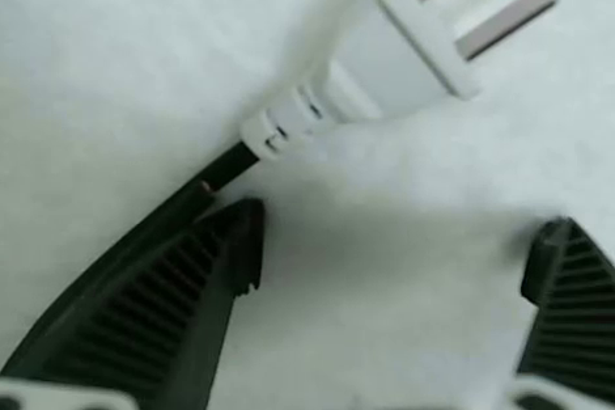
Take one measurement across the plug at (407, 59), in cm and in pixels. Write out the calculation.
Actual size ≈ 2.0 cm
Endpoints: (349, 8), (448, 95)
Size in pixels = √((448 - 349)² + (95 - 8)²) = 132 px
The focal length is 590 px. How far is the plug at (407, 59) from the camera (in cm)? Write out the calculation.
Depth = focal length × actual size / size in pixels = 590 × 2.0 / 132 = 8.9 cm
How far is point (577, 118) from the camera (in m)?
0.105
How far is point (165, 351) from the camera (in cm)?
8.7
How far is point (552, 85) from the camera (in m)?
0.102
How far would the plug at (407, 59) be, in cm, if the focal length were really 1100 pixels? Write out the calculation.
Depth = focal length × actual size / size in pixels = 1100 × 2.0 / 132 = 16.7 cm
